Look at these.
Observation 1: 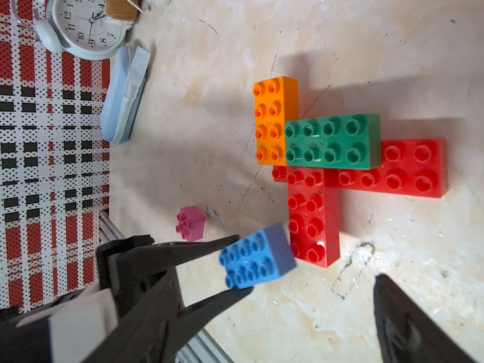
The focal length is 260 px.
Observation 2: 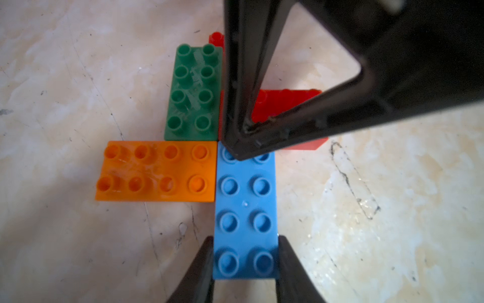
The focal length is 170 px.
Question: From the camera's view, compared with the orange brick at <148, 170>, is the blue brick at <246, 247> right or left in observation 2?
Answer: right

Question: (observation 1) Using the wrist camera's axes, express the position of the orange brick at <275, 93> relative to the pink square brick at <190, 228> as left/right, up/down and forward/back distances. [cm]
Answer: right by 10.6 / up by 13.6 / back by 13.6

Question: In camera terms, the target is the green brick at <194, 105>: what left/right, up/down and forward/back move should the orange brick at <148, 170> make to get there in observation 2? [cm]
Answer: right by 2.1 / up by 3.5 / forward by 1.1

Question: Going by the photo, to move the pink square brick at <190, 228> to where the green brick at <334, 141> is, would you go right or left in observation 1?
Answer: right

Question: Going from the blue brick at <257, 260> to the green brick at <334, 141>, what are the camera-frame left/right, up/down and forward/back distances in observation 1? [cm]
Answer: right by 5.0 / up by 7.9 / back by 2.1

